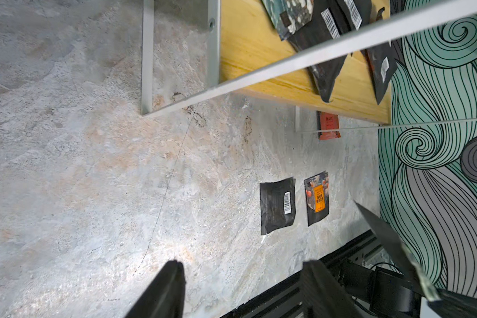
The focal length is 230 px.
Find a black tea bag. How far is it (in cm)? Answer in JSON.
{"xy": [276, 193], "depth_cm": 40.2}
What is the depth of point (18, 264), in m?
0.201
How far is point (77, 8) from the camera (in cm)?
23.1
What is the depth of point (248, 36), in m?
0.157
